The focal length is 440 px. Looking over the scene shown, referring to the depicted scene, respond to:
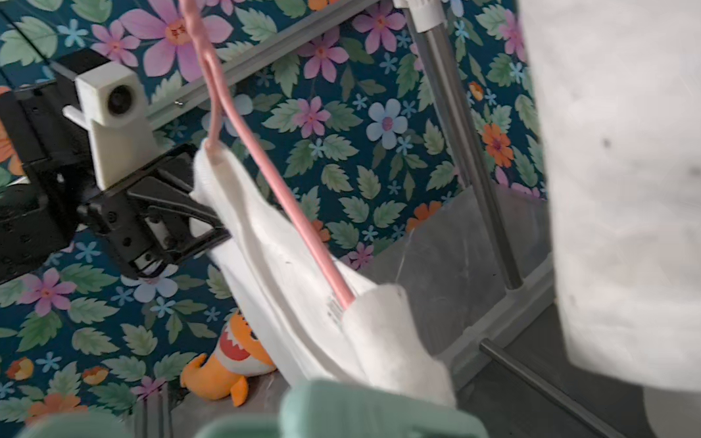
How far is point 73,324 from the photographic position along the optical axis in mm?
783

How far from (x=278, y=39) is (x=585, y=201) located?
29.07 inches

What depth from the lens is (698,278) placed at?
3.24 inches

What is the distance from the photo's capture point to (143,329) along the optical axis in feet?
2.709

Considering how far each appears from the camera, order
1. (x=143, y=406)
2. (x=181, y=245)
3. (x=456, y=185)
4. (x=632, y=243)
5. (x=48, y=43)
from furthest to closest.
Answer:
(x=456, y=185), (x=143, y=406), (x=48, y=43), (x=181, y=245), (x=632, y=243)

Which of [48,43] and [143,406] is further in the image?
[143,406]

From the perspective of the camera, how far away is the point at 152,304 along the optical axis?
82.2 cm

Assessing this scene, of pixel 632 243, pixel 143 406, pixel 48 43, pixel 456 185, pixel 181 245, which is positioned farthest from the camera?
pixel 456 185

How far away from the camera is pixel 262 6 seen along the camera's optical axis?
760 millimetres

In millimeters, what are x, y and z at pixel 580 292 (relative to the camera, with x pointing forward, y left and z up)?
(108, -59, -18)

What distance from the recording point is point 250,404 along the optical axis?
0.692 m

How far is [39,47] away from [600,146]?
0.790m

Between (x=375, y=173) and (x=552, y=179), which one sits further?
(x=375, y=173)

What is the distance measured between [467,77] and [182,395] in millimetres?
753

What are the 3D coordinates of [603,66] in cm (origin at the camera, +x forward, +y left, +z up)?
(8.2, -4.7, 2.6)

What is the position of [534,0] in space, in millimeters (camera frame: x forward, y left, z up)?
(89, -36, 39)

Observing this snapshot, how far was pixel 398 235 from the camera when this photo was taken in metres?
0.973

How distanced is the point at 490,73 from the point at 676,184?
74.4 cm

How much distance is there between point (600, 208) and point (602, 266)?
0.047 feet

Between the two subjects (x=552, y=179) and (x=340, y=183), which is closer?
(x=552, y=179)

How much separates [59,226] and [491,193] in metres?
0.416

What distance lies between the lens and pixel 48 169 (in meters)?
0.386

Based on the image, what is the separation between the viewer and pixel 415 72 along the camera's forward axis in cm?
88.8
